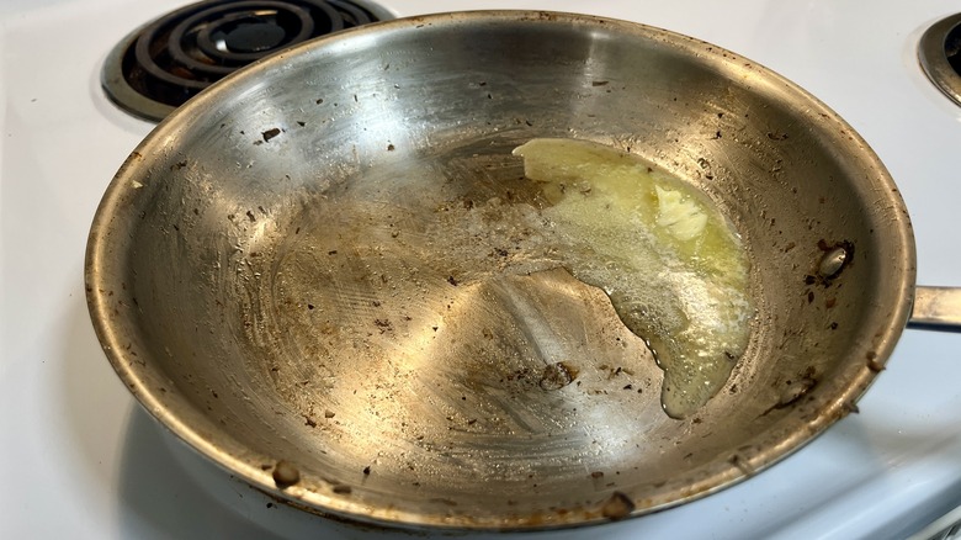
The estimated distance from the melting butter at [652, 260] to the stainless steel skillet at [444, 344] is 3.1 in.
